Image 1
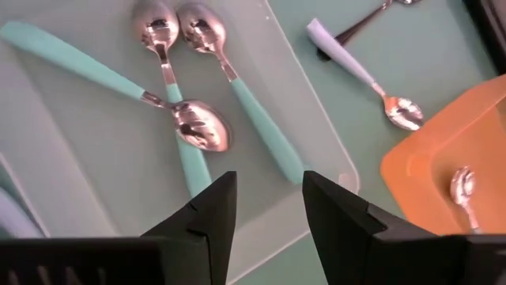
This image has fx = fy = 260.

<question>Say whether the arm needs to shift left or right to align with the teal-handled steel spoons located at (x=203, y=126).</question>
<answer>left</answer>
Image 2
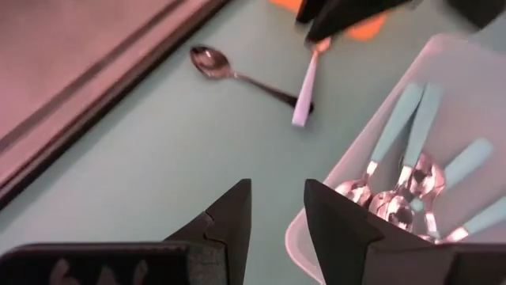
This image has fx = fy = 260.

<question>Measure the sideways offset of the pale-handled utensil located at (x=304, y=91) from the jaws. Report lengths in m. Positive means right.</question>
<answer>+0.049</answer>
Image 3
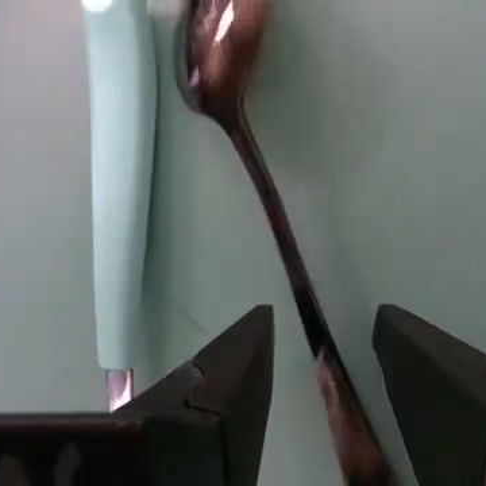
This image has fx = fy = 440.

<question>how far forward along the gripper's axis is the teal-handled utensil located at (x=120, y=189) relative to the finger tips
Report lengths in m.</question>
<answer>0.019</answer>
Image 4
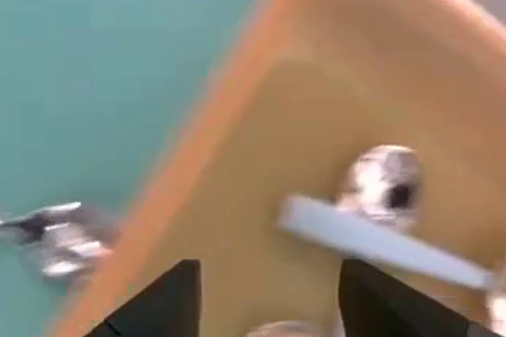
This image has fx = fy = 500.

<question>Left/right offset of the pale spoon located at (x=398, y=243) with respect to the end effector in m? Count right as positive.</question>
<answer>+0.053</answer>
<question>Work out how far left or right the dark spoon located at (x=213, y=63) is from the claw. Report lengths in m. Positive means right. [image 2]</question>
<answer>-0.064</answer>
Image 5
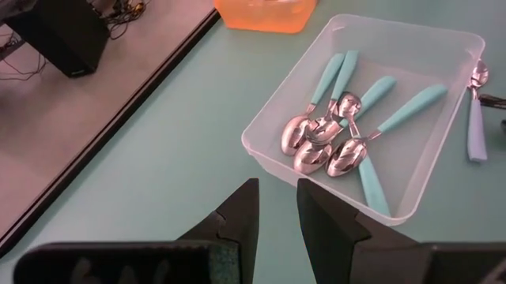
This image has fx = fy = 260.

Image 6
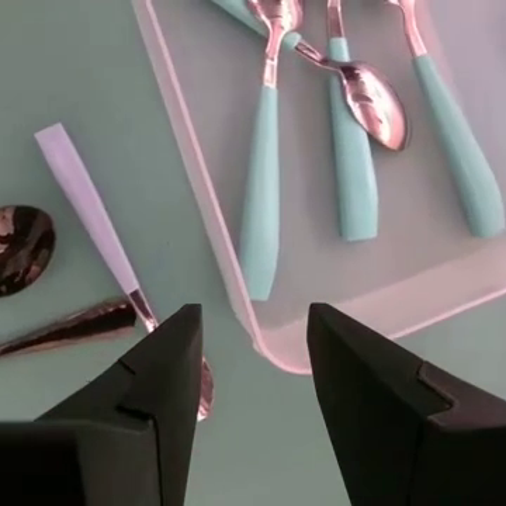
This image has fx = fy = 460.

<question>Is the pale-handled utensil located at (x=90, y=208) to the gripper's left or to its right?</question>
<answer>left</answer>
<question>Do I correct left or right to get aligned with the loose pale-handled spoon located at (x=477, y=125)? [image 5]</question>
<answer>right</answer>
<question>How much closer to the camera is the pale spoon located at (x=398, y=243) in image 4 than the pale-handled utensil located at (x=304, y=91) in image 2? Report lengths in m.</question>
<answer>0.112</answer>
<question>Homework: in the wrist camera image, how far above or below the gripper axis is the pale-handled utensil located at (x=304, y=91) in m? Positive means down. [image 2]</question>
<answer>-0.011</answer>
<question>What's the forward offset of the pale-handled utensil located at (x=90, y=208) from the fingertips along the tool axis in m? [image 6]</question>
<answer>0.115</answer>
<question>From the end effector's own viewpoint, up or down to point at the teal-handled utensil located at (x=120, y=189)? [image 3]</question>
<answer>up</answer>
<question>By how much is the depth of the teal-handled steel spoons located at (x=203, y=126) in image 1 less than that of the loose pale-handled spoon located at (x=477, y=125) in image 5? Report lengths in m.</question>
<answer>0.085</answer>
